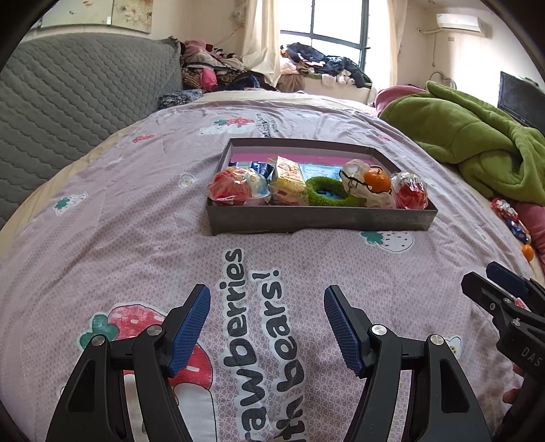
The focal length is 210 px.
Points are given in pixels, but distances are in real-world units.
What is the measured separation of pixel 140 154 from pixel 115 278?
0.33m

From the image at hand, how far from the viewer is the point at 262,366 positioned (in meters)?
0.12

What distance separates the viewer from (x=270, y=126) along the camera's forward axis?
0.51m

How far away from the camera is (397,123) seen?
2.101 feet

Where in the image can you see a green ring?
[327,193]

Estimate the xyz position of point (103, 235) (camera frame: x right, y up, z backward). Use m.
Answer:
(-0.199, -0.003, -0.195)

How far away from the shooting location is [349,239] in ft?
0.69

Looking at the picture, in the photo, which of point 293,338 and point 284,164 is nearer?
point 293,338

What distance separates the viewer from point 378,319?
13.8cm

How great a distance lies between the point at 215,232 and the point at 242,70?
2023 mm

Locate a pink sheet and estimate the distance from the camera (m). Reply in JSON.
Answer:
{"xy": [102, 238], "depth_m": 0.193}

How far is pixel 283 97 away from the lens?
3.622ft

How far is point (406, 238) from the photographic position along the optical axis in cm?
21.4

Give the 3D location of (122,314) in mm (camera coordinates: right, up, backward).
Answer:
(-120, -66, -131)

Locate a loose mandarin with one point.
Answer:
(528, 252)

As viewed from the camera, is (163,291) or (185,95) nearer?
(163,291)

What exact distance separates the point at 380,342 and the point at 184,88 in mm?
1866

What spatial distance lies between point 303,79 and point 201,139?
8.319 ft

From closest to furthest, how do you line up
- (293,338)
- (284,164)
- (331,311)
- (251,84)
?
(331,311) → (293,338) → (284,164) → (251,84)

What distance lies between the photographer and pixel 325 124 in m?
0.56

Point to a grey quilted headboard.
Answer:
(68, 95)

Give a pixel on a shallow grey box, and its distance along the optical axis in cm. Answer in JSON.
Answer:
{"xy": [320, 217], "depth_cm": 21.4}
